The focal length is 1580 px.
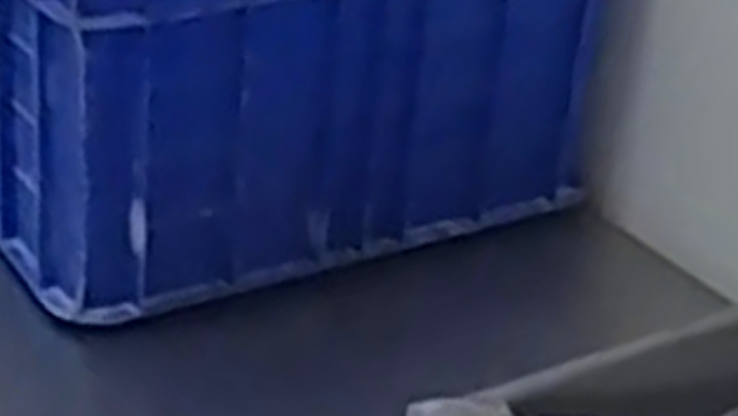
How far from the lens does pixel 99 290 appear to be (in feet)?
3.59

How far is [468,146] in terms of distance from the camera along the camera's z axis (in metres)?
1.21

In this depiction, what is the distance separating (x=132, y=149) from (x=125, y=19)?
92mm

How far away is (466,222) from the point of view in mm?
1236

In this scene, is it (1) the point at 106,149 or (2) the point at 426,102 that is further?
(2) the point at 426,102

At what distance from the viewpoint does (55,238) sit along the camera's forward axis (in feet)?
3.59

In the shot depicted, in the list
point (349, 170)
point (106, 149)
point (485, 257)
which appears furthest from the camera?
point (485, 257)

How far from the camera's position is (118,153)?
3.408ft

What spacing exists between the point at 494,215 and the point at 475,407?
1.452 feet

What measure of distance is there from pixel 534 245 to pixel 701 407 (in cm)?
38.8

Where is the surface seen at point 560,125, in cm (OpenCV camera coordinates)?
(15.0, -6.5, 126.8)

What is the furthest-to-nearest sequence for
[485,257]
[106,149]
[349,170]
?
[485,257]
[349,170]
[106,149]

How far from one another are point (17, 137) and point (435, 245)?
13.84 inches

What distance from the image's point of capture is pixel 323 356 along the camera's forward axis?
1.18 meters

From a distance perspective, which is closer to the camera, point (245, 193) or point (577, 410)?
point (577, 410)

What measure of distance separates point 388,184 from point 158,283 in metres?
0.19

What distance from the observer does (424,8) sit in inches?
44.14

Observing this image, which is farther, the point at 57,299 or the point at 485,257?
the point at 485,257

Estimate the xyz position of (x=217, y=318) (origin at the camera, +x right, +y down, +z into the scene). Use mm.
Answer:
(-112, 82, 1168)

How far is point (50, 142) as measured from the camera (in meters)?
1.06

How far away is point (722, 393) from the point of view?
96.3cm

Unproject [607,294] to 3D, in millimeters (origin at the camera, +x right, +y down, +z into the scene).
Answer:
(193, 71, 1313)

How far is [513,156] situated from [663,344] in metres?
0.35
